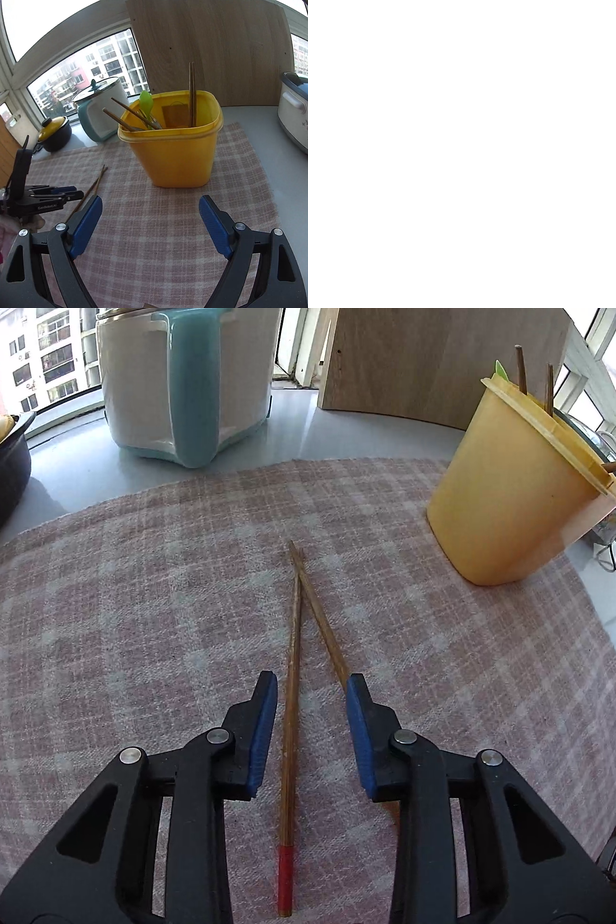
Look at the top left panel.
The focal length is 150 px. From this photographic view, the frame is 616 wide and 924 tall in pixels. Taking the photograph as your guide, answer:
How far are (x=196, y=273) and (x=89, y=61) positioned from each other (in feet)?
2.341

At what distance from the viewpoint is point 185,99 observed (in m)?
0.236

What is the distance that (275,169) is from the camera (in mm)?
226

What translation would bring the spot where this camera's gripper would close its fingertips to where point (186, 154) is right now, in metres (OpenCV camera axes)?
(0.043, -0.039, 0.054)

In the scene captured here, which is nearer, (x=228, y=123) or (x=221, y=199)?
(x=221, y=199)

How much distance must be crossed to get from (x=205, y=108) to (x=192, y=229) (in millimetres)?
197

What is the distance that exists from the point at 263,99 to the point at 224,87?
0.160m

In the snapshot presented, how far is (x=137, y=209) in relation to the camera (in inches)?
10.01

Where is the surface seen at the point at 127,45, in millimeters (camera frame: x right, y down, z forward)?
(-93, -403, 424)

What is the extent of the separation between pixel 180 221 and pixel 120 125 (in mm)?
177

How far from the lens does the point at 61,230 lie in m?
0.065

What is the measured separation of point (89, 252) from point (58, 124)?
0.461 m

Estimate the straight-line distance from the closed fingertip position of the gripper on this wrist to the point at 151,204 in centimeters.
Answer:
13.7

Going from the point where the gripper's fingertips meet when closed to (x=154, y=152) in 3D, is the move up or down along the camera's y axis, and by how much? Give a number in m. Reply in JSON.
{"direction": "up", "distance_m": 0.041}

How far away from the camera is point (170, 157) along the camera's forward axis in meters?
0.193

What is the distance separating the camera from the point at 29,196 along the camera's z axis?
0.172 m

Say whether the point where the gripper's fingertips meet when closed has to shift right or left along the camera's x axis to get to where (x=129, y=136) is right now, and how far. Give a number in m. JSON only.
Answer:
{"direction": "left", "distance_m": 0.029}

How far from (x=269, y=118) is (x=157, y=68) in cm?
37.5

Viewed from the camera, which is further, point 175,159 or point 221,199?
point 221,199

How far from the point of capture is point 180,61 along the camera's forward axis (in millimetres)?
358

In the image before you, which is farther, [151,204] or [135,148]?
[151,204]

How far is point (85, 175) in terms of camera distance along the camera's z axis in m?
0.348

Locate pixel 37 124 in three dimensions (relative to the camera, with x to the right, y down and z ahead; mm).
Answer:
(-655, -173, 617)

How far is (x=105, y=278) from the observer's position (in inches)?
6.56

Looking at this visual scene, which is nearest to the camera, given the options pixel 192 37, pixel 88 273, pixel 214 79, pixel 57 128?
pixel 88 273

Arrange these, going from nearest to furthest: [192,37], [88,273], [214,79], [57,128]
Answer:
[88,273]
[192,37]
[214,79]
[57,128]

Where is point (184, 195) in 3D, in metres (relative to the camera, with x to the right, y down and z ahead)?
(0.054, 0.074, 0.251)
